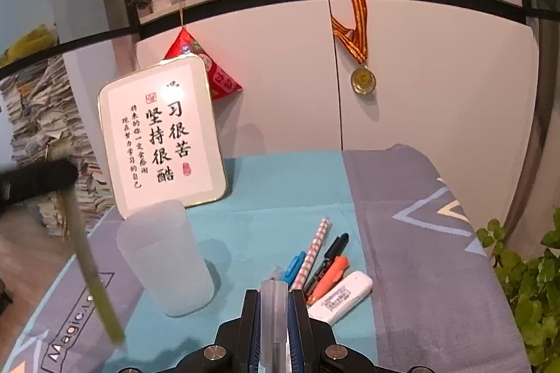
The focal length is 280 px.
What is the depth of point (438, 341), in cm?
19.9
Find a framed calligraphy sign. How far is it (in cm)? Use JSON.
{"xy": [165, 141], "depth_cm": 39.9}
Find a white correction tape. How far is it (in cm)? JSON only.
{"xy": [340, 297], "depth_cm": 24.0}
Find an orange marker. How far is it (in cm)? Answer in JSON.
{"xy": [327, 278], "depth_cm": 26.7}
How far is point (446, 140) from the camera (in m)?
0.577
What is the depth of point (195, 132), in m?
0.401
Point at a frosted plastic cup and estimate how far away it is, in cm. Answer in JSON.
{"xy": [165, 260], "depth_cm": 22.3}
